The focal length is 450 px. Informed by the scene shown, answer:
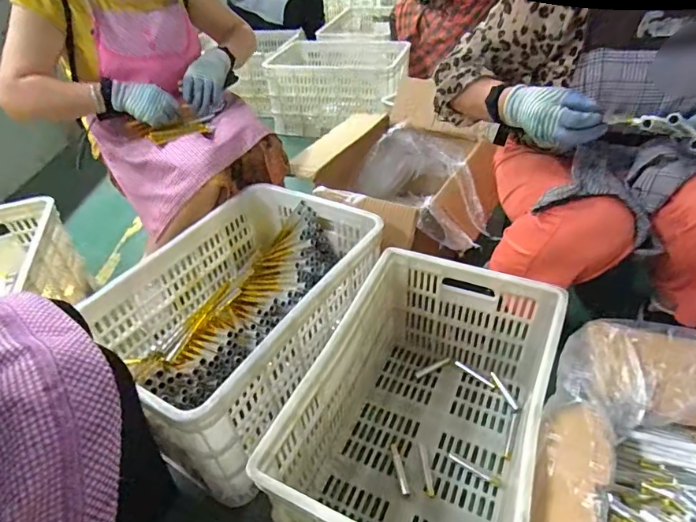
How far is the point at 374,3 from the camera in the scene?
240.1cm

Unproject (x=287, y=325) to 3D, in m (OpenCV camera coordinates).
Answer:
(-0.095, 0.100, 0.694)

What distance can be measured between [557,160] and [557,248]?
7.89 inches

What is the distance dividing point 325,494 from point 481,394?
345 mm

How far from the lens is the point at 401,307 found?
0.898 metres

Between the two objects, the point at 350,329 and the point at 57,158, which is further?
the point at 57,158

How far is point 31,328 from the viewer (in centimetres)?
50.0

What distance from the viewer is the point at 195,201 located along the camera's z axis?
3.113ft

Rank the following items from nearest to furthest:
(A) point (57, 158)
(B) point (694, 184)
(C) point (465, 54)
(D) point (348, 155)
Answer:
(B) point (694, 184) → (C) point (465, 54) → (D) point (348, 155) → (A) point (57, 158)

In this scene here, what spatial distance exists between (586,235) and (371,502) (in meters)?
0.531

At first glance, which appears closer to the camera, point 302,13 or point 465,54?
point 465,54

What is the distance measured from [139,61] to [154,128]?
15.6 centimetres

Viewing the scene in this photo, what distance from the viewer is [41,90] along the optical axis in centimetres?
92.4

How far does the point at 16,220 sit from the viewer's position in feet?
3.335

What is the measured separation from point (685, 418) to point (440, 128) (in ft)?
2.803

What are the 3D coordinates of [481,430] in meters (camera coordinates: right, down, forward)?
(0.240, 0.304, 0.811)

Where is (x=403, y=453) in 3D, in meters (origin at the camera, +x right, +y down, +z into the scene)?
(0.097, 0.334, 0.780)

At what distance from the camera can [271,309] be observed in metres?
0.874

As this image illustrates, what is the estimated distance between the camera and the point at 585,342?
613 mm

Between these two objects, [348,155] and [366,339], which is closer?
[366,339]

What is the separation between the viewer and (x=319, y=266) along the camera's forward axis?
936 mm

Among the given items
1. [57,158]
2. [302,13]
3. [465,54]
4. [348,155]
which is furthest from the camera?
[302,13]

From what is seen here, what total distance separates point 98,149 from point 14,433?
0.822m
